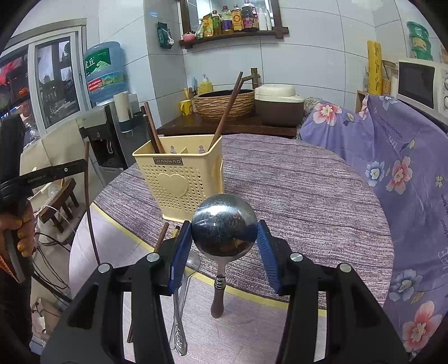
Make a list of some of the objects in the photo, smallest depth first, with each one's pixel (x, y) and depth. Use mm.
1. brown wooden chopstick: [238, 84]; 237 mm
2. metal spoon: [193, 262]; 242 mm
3. yellow plastic utensil holder: [179, 179]; 255 mm
4. blue water jug: [104, 62]; 626 mm
5. brown rice cooker: [276, 105]; 659 mm
6. woven wicker basket: [212, 105]; 813 mm
7. yellow cup: [186, 105]; 1114 mm

